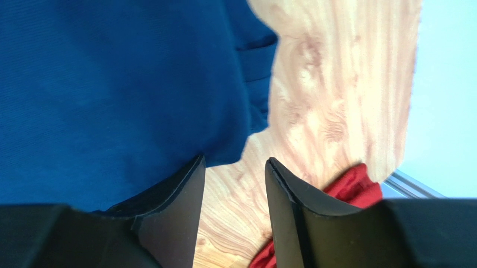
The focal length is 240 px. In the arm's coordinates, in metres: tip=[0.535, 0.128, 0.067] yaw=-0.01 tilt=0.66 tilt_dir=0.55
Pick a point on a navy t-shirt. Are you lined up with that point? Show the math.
Navy t-shirt: at (112, 95)
Spot straight below the gripper: (215, 143)
Error right in the image ≈ -0.053 m
Error up in the image ≈ 0.044 m
Image right, in the arm's axes = (cos(yaw), sin(yaw)) = (cos(-0.01), sin(-0.01)) = (1.000, -0.010)
Image up, in the arm's axes = (-sin(yaw), cos(yaw)) = (0.010, 1.000)
Move = error right × image right + error up × image up = -0.053 × (1.000, -0.010) + 0.044 × (0.010, 1.000) = (-0.053, 0.045) m
New position = tip + move = (0.535, 0.128) + (-0.053, 0.045) = (0.482, 0.173) m
Length of the move = √((-0.053)² + 0.045²) = 0.070 m
Lined up (within 0.02 m)? 0.070 ≥ 0.02, so no
